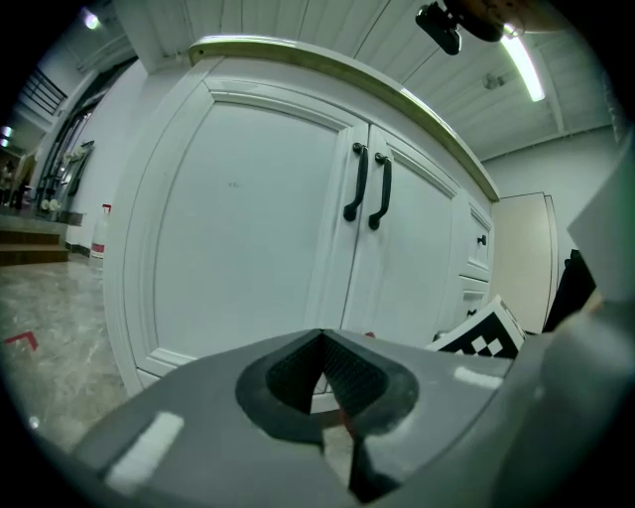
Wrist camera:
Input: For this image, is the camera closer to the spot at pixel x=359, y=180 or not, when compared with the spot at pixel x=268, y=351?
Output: No
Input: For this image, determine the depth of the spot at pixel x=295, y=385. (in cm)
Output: 7.1 cm
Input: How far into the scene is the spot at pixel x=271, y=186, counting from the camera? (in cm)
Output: 16.1 cm
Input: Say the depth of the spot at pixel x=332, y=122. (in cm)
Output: 18.0 cm
